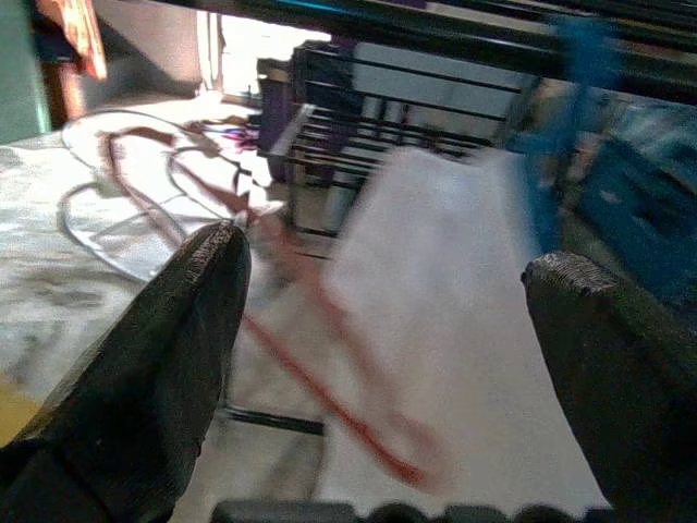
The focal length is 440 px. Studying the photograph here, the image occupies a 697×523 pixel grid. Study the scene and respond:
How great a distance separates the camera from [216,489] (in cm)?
81.4

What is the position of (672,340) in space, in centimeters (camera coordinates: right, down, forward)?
(4.8, 1.2, 6.6)

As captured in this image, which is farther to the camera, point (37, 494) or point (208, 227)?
point (208, 227)

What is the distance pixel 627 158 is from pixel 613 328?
1.037 meters

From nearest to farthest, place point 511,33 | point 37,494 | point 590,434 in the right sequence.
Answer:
point 37,494 → point 590,434 → point 511,33

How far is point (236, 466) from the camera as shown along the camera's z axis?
851mm

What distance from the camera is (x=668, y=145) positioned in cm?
85.2

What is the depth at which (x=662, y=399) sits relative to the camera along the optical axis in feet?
0.203

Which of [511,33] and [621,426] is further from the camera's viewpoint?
[511,33]

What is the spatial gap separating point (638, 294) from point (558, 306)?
1.6 cm

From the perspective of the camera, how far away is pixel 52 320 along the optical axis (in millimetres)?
1063

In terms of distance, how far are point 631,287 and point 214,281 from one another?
0.074 meters

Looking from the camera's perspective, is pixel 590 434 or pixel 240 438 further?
pixel 240 438

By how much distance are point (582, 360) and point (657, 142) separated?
1.012 meters

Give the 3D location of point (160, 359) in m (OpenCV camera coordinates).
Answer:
(-0.026, 0.014, 0.061)

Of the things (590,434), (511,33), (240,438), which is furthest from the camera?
(240,438)

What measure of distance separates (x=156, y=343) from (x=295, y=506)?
2.9cm

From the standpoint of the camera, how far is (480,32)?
21.4cm

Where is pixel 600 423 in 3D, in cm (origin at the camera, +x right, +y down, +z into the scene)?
(4.3, 2.9, 7.6)

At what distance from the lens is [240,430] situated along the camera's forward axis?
0.905m

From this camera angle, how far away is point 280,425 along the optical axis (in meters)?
0.889

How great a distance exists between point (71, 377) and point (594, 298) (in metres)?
0.084

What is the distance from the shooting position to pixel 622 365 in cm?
7.0
